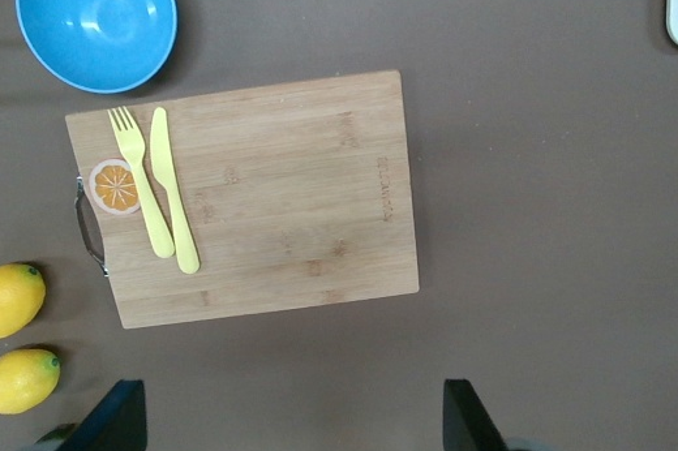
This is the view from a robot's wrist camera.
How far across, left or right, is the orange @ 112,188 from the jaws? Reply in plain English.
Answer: Seen from the wrist camera, the orange @ 112,188 is offset from the fingertips by 8.1 inches to the left.
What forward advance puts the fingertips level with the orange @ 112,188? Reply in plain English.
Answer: Ignoring sideways offset, the orange @ 112,188 is ahead of the fingertips along the approach axis by 13.6 inches.
